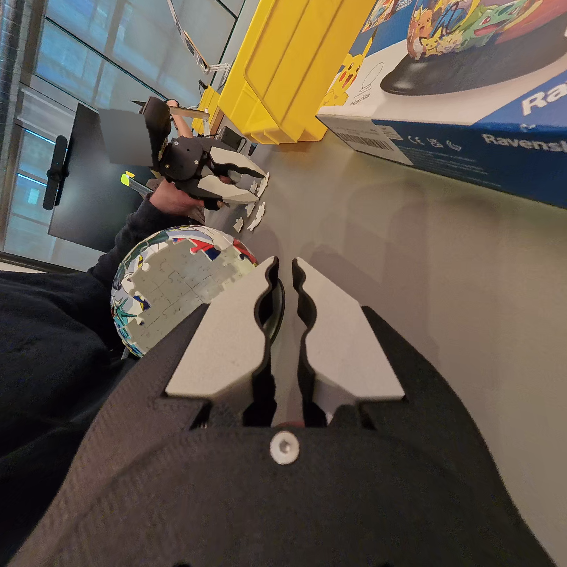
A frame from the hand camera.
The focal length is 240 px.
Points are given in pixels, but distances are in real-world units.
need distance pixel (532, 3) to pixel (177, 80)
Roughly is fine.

My estimate is 525 centimeters.

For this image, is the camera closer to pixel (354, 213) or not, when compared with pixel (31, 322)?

Yes

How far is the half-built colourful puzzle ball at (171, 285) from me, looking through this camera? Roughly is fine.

The half-built colourful puzzle ball at (171, 285) sits about 17 centimeters away.

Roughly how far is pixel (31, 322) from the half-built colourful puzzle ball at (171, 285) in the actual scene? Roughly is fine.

Around 24 centimeters, point to point.

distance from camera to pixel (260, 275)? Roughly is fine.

I'd estimate 11 centimeters.

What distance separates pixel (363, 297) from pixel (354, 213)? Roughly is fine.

It's about 7 centimeters.

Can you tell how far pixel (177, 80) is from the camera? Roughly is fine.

Somewhere near 385 centimeters.

